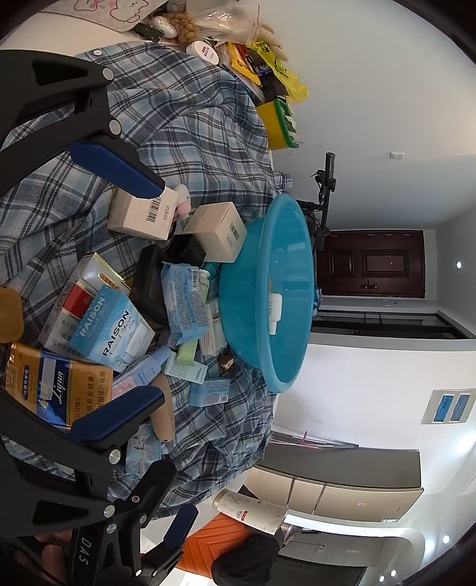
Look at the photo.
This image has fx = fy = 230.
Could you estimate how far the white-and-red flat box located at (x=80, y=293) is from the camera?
15.2 cm
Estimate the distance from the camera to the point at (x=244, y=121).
38.5 cm
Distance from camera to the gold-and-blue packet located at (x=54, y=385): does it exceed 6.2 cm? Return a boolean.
True
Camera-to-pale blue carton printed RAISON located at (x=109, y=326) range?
14.6 cm
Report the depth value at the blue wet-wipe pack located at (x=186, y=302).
23.2 cm
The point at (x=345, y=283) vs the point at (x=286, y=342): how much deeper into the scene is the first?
328.1 cm
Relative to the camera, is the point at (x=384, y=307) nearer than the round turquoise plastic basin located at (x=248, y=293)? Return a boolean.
False
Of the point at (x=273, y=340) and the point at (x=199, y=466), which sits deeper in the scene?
The point at (x=273, y=340)
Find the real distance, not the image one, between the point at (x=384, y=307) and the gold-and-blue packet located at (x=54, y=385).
355.7 cm
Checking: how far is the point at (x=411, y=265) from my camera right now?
300.3 cm
